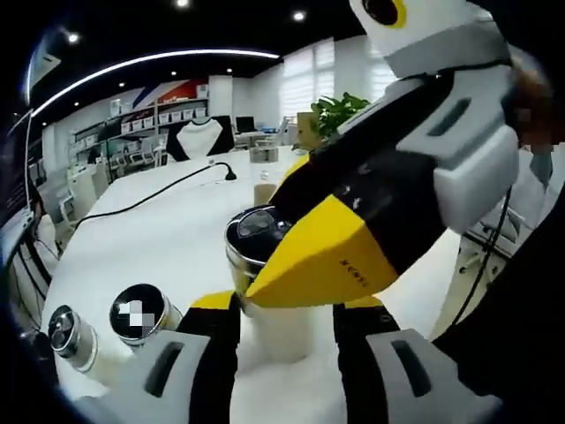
What's the depth of the surface at (216, 270) in this frame? Roughly is fine.
0.22 m
The surface at (189, 132) and the surface at (212, 314): which one is nearer to the camera?
the surface at (212, 314)
The surface at (276, 117) farther than the surface at (246, 218) by? Roughly is fine.
3.94 m
